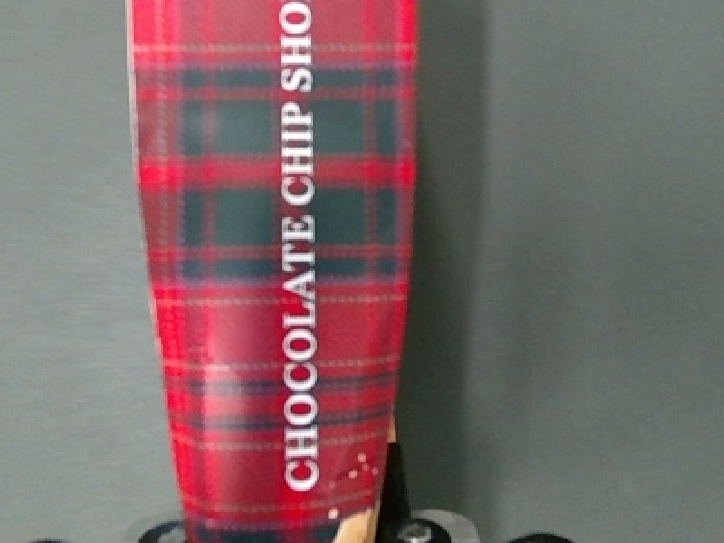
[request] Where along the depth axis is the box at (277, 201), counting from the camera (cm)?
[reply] about 10.0 cm
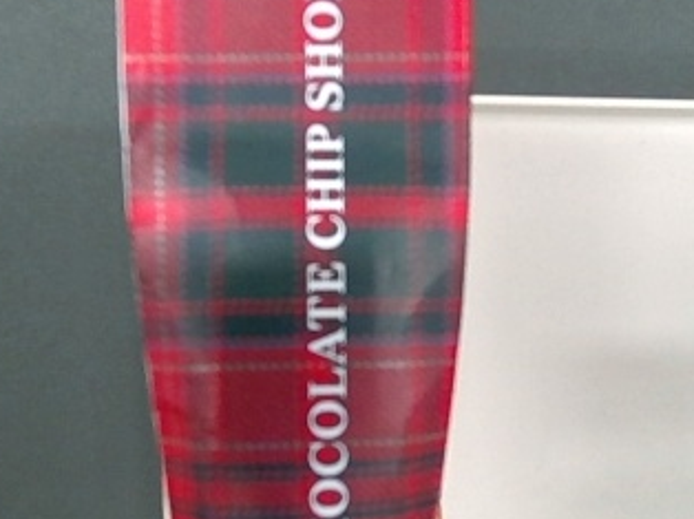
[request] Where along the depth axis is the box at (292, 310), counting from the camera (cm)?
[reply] about 10.5 cm
